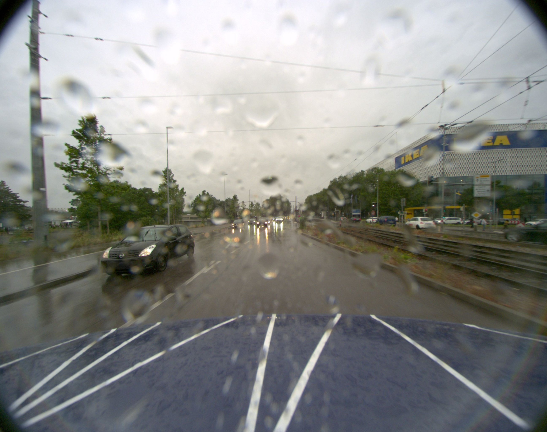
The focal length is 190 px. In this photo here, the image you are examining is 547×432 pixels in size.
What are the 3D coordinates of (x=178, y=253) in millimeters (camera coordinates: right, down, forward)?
(-3439, 1268, 6860)

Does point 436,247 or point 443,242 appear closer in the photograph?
point 436,247

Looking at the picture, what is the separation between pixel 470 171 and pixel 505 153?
39.8 ft

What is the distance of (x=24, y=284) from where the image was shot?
5.25 meters

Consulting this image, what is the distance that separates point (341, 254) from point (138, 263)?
7153 millimetres

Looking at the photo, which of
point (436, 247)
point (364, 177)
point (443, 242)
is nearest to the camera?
point (436, 247)

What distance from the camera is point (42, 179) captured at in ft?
31.2

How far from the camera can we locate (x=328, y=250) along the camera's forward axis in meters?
9.05

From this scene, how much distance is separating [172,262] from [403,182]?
2686 inches

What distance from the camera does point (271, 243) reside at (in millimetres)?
12087

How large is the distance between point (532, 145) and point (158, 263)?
4273 inches

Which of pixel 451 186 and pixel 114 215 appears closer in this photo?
pixel 451 186

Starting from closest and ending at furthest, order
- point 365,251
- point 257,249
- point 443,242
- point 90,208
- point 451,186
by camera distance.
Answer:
point 365,251 → point 257,249 → point 443,242 → point 451,186 → point 90,208

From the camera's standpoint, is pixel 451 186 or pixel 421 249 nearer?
pixel 421 249

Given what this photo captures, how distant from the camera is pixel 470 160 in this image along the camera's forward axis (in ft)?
213

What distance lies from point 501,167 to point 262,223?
85.9 meters

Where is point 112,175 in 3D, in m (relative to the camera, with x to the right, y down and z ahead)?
(-11.60, -3.02, 13.71)

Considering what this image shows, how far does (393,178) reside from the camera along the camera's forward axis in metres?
59.5

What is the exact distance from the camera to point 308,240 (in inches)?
521

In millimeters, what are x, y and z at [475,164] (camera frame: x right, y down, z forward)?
(67895, -18120, 64835)

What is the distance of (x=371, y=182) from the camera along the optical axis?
72.3m

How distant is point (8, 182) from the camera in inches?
2383

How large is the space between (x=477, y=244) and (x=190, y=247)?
54.0 feet
